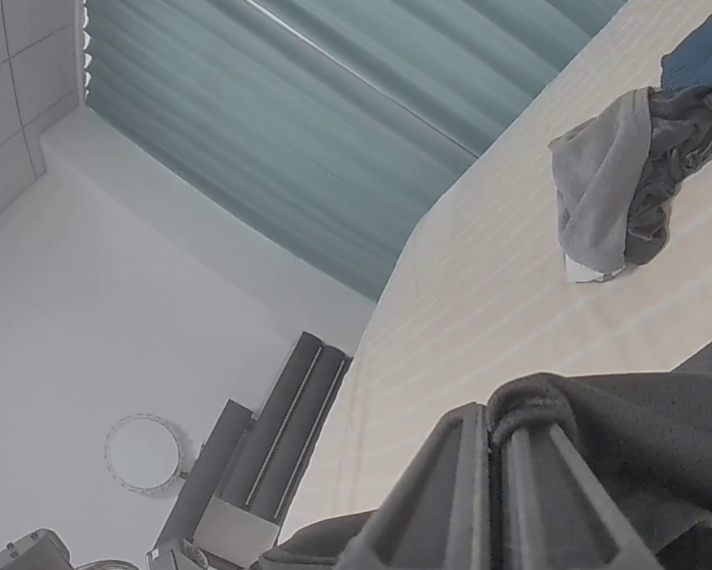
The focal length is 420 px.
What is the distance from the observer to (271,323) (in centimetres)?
315.1

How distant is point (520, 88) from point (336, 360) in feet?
7.235

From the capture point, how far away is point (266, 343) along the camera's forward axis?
321.3 cm

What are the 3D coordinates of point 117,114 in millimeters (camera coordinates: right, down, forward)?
(-1847, -1147, 2929)

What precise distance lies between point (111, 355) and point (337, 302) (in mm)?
1631

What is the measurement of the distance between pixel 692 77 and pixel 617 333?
320mm

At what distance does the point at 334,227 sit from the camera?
2.797 m

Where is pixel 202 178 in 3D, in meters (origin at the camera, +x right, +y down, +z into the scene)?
(-1.128, -0.716, 3.018)

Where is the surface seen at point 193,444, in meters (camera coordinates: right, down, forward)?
(-1.108, 1.068, 2.874)

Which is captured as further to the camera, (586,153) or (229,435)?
(229,435)

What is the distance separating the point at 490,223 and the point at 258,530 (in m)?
2.699

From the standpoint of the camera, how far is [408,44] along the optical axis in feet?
5.248

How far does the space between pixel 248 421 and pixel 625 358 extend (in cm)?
264.5

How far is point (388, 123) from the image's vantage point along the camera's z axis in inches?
77.43

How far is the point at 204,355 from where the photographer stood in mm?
3069

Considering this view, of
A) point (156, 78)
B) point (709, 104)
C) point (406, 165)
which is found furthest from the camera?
point (156, 78)

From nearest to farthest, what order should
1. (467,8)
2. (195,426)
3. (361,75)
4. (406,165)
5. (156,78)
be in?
(467,8), (361,75), (406,165), (156,78), (195,426)

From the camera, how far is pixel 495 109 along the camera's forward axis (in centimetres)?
165.7

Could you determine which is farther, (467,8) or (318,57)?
(318,57)

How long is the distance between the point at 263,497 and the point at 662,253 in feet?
8.974

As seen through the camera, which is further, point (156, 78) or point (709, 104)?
point (156, 78)

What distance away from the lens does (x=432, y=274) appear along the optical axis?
125.2cm

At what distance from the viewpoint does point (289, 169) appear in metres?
2.536
